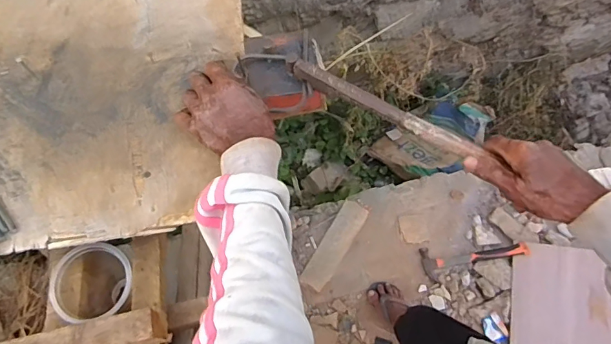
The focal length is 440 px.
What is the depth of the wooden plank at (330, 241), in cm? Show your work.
Edges: (359, 204), (310, 286)
Physical size across the view ≈ 33.3 cm
Size in pixels = √((359 − 310)² + (286 − 204)²) = 96 px
Distance = focal length × physical size / size in pixels = 440 × 33.3 / 96 = 152.6 cm
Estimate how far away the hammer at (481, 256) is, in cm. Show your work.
Edges: (420, 258), (528, 253)
Physical size across the view ≈ 35.8 cm
Size in pixels = √((528 − 420)² + (258 − 253)²) = 108 px
Distance = focal length × physical size / size in pixels = 440 × 35.8 / 108 = 145.9 cm
